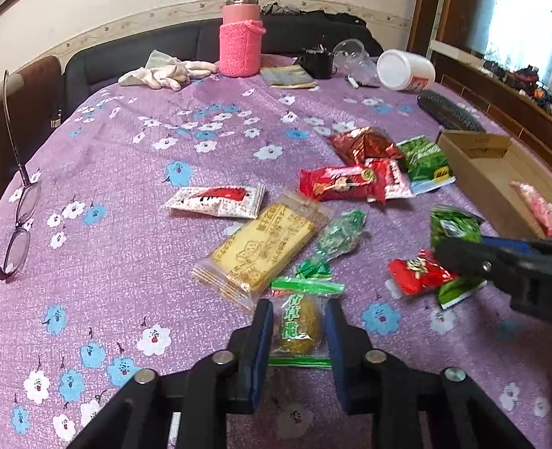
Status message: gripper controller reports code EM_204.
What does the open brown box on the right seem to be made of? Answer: It seems to be made of cardboard.
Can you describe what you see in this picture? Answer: Black gripper jaws are around a small green-and-clear packet on a purple flowered tablecloth, with other wrapped snacks, a box and various household items around it.
Tell me the distance from the camera to the point located at (137,62). Roughly is fine. Answer: 1039 mm
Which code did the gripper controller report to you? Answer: The gripper controller reported code EM_204.
If I'm looking through this camera, how far away is the point at (432,105)? Roughly is fine. Answer: 349 mm
Say the depth of the pink knit-sleeved flask located at (241,32). Roughly is fine. Answer: 370 mm
What depth would a depth sensor at the camera report for the point at (332,182)? Roughly is fine. Answer: 192 mm
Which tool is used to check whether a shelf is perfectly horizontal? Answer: A spirit level
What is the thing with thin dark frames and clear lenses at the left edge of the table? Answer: A pair of glasses
